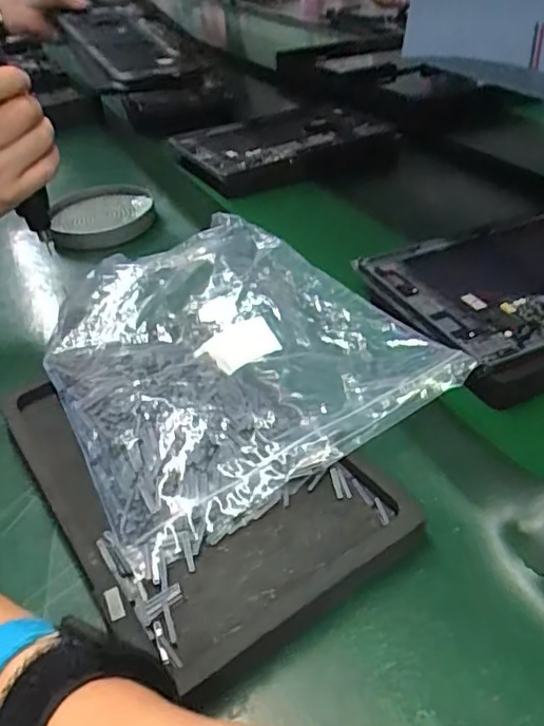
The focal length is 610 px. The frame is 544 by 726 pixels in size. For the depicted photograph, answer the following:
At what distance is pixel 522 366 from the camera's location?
405mm

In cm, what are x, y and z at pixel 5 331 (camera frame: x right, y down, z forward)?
(-22.8, -2.7, 52.7)

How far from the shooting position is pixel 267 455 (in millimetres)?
343

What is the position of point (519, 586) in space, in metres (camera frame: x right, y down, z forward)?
(0.119, 0.107, 0.296)

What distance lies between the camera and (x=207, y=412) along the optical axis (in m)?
0.367

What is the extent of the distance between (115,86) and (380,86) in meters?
0.415

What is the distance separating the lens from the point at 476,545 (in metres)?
0.317

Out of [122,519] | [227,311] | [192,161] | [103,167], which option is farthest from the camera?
[103,167]

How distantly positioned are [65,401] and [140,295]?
0.338 ft

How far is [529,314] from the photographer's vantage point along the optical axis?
44.6 cm

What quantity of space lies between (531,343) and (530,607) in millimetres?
192

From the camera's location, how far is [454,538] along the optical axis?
32.2 centimetres

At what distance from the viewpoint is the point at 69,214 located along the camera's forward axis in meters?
0.676

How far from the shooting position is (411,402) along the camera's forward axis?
365mm

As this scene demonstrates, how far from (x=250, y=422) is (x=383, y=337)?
115 millimetres

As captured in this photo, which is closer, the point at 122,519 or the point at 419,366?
the point at 122,519

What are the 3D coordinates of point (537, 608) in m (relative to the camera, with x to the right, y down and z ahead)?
(0.124, 0.115, 0.288)

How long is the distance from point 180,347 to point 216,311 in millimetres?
42

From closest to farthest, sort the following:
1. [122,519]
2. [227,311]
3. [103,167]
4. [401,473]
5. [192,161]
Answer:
[122,519] → [401,473] → [227,311] → [192,161] → [103,167]

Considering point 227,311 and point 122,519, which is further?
point 227,311

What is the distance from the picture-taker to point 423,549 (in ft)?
1.052

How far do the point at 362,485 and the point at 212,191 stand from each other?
0.462 meters

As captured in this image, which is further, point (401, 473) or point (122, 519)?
point (401, 473)
